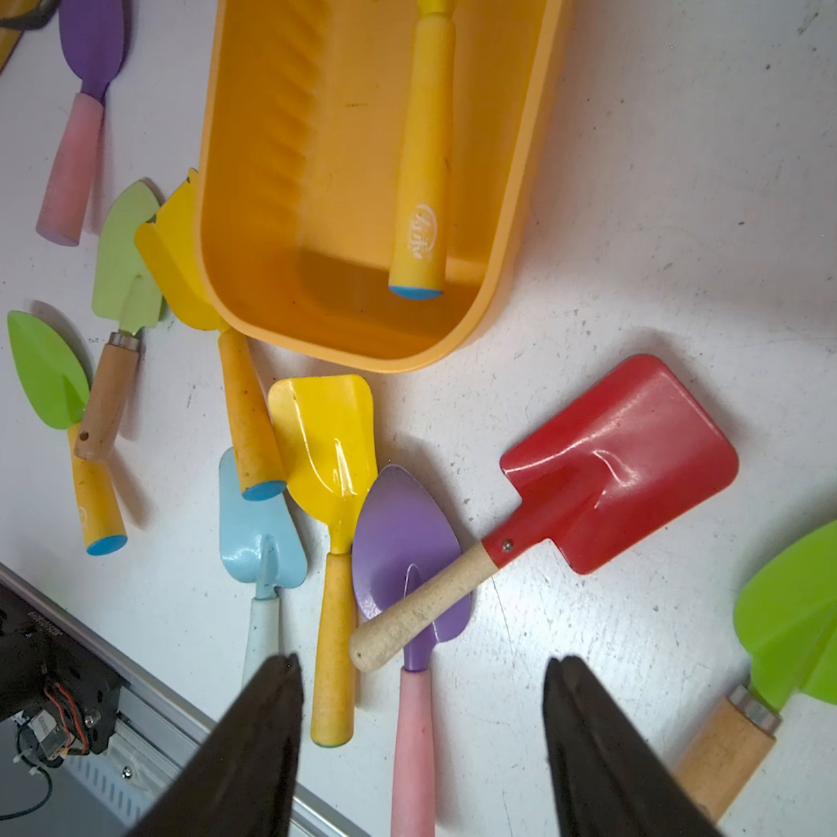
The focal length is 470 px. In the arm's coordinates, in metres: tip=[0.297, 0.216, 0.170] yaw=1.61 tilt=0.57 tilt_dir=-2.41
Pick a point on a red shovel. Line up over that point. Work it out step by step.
Red shovel: pixel (619, 462)
Where the gripper would land: (551, 516)
Gap right in the picture ≈ 0.031 m
Gap up in the picture ≈ 0.028 m
Picture right, in the arm's axes = (cos(yaw), sin(yaw)) = (cos(1.61), sin(1.61)) = (-0.039, 0.999)
Picture up, in the arm's axes = (-sin(yaw), cos(yaw)) = (-0.999, -0.039)
Move = gap right × picture right + gap up × picture up = 0.031 × (-0.039, 0.999) + 0.028 × (-0.999, -0.039) = (-0.029, 0.030) m
Goal = tip + move = (0.297, 0.216) + (-0.029, 0.030) = (0.268, 0.246) m
Distance to move = √((-0.029)² + 0.030²) = 0.042 m
Lined up to begin with (within 0.02 m)? 0.042 ≥ 0.02, so no
